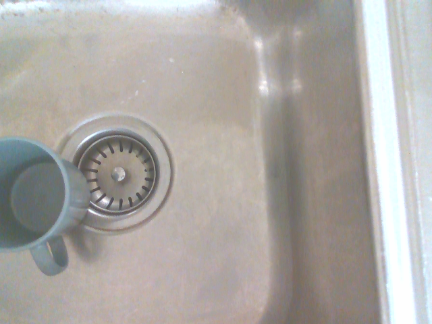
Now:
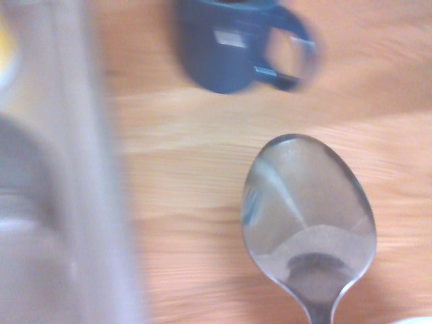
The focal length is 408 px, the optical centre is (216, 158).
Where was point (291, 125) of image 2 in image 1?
out of view
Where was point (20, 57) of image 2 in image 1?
out of view
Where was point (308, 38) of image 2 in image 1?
out of view
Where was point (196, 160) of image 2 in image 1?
out of view
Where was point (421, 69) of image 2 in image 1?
out of view
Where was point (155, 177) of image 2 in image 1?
out of view
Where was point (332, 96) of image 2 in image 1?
out of view
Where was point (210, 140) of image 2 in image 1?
out of view
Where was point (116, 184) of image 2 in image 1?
out of view
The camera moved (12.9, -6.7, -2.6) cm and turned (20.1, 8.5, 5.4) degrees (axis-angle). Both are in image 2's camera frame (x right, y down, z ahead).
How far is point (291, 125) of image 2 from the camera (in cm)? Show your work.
Match in image 1: out of view, so can't triangulate
Depth ≈ 33.0 cm
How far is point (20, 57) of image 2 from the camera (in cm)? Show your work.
Match in image 1: out of view, so can't triangulate
Depth ≈ 32.5 cm
